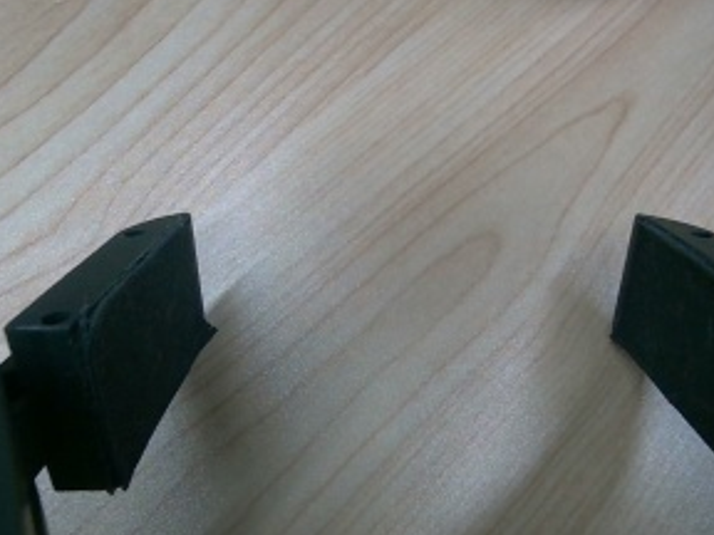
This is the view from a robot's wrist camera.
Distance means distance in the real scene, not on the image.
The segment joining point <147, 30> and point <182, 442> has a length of 106 mm.
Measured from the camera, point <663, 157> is 124 mm away.
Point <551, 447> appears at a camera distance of 99 mm.
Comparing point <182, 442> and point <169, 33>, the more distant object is point <169, 33>.
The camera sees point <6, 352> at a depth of 110 mm.
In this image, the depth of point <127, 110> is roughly 133 mm.
